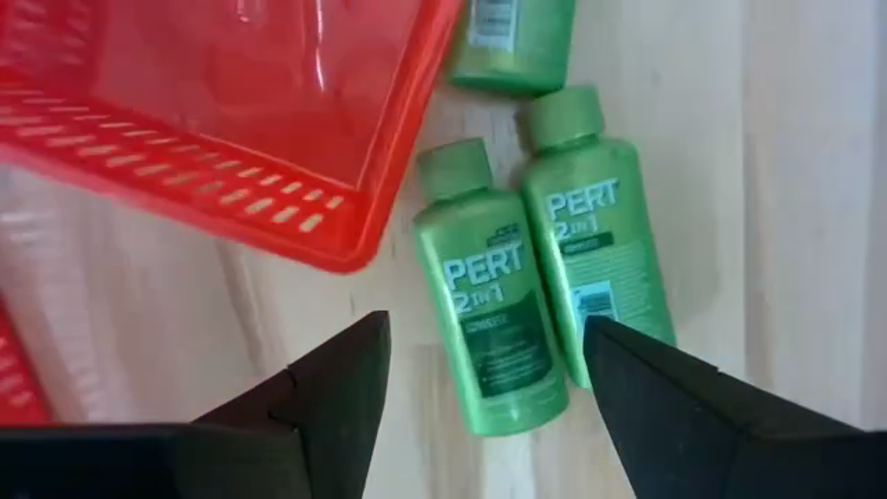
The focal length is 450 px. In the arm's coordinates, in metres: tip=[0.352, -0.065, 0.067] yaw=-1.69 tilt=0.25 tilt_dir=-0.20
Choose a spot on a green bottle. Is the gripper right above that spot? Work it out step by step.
Green bottle: at (473, 229)
Where the gripper would land: (476, 300)
Error right in the image ≈ -0.001 m
Error up in the image ≈ 0.024 m
Image right, in the arm's axes = (cos(yaw), sin(yaw)) = (cos(-1.69), sin(-1.69)) = (-0.119, -0.993)
Image up, in the arm's axes = (-sin(yaw), cos(yaw)) = (0.993, -0.119)
Move = error right * image right + error up * image up = -0.001 * (-0.119, -0.993) + 0.024 * (0.993, -0.119) = (0.024, -0.002) m
New position = tip + move = (0.352, -0.065) + (0.024, -0.002) = (0.376, -0.067) m
Distance to move = sqrt(0.024^2 + (-0.002)^2) = 0.024 m
Lined up (within 0.02 m)? 0.024 >= 0.02, so no
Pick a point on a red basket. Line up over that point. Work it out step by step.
Red basket: at (226, 111)
Where the gripper would land: (476, 300)
Error right in the image ≈ -0.086 m
Error up in the image ≈ 0.064 m
Image right, in the arm's axes = (cos(yaw), sin(yaw)) = (cos(-1.69), sin(-1.69)) = (-0.119, -0.993)
Image up, in the arm's axes = (-sin(yaw), cos(yaw)) = (0.993, -0.119)
Move = error right * image right + error up * image up = -0.086 * (-0.119, -0.993) + 0.064 * (0.993, -0.119) = (0.074, 0.078) m
New position = tip + move = (0.352, -0.065) + (0.074, 0.078) = (0.426, 0.013) m
Distance to move = sqrt(0.074^2 + 0.078^2) = 0.108 m
Lined up before moving (within 0.02 m)? 0.108 >= 0.02, so no
